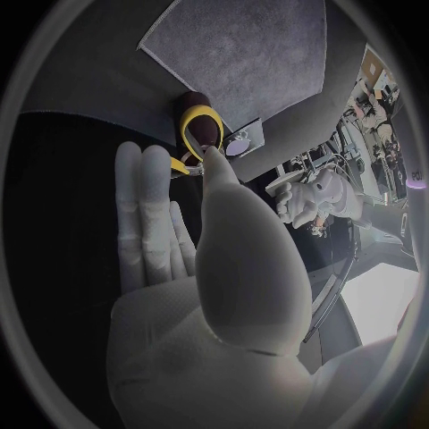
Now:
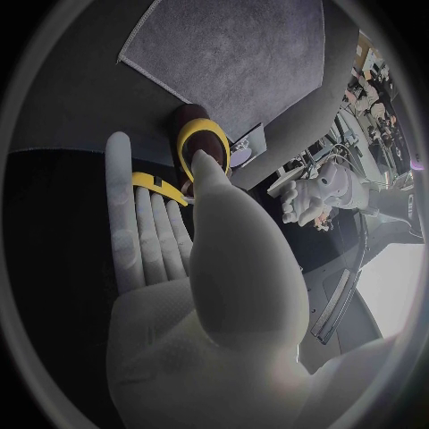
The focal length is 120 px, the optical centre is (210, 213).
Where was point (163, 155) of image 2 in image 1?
[167, 133]
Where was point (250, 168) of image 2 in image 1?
[248, 160]
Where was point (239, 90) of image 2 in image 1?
[240, 86]
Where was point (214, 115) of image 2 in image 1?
[216, 105]
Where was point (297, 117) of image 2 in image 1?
[296, 118]
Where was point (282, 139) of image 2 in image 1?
[281, 137]
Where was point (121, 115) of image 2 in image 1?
[135, 93]
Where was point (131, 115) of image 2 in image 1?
[144, 95]
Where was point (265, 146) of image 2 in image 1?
[263, 141]
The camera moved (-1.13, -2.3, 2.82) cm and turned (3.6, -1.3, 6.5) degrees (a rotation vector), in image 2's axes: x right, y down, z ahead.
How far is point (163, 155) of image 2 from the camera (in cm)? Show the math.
Match in image 1: (167, 133)
Lens distortion: too large to triangulate
Depth by eye ≈ 22.6 cm
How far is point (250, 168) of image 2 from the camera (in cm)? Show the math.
Match in image 1: (248, 160)
Lens distortion: too large to triangulate
Depth by eye ≈ 47.5 cm
